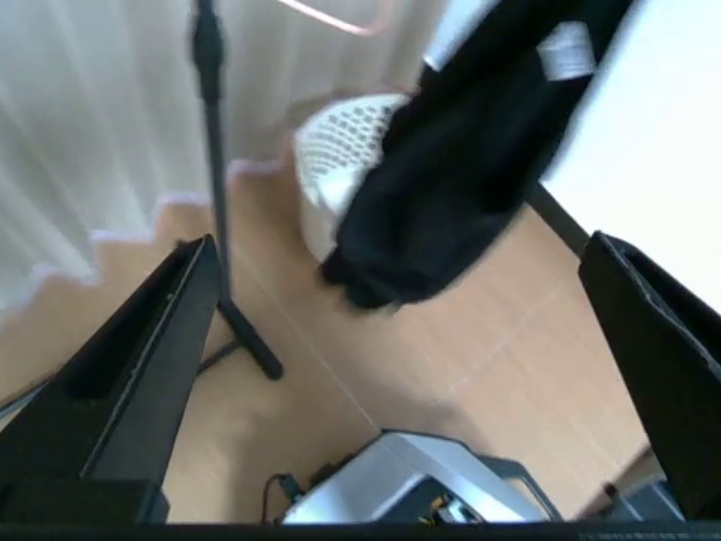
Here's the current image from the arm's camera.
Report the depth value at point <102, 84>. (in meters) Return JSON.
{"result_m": 0.768}
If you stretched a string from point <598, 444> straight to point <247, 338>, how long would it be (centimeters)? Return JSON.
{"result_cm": 94.3}
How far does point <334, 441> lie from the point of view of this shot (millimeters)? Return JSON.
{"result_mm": 1142}
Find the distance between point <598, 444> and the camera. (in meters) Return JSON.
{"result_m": 1.277}
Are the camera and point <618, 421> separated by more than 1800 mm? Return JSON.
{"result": false}
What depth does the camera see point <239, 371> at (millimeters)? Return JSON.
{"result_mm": 1157}
